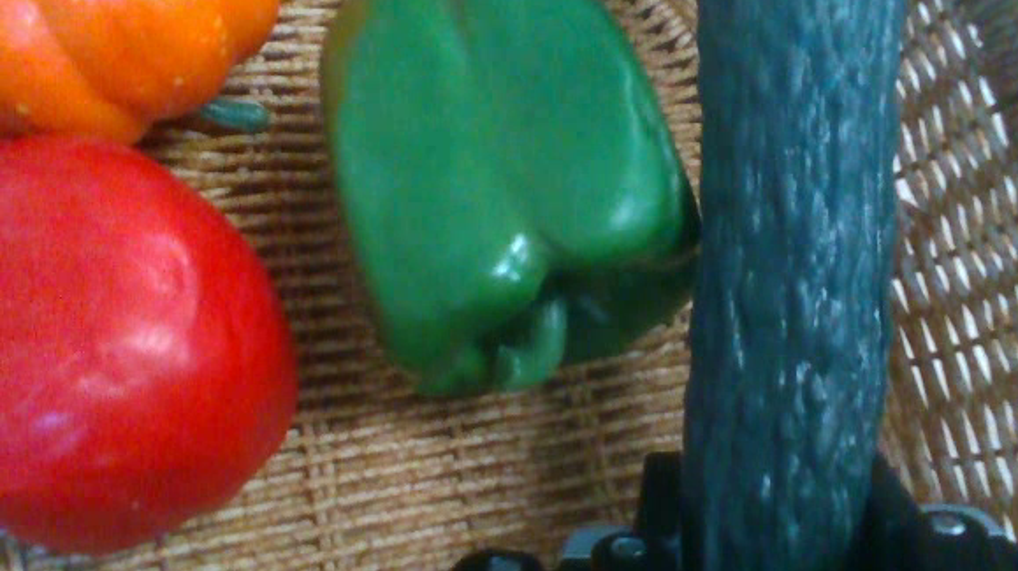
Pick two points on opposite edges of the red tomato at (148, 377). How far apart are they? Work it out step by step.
Actual size ≈ 6.9 cm
Endpoints: (148, 159), (148, 538)
Size in the image = 538 - 159 = 379 px
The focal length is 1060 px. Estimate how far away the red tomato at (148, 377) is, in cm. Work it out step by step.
Depth = focal length · actual size / size in the image = 1060 · 6.9 / 379 = 19.3 cm
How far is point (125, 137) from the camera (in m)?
0.218
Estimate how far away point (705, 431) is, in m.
0.153
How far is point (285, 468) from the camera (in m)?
0.230
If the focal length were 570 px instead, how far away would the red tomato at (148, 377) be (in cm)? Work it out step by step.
Depth = focal length · actual size / size in the image = 570 · 6.9 / 379 = 10.4 cm
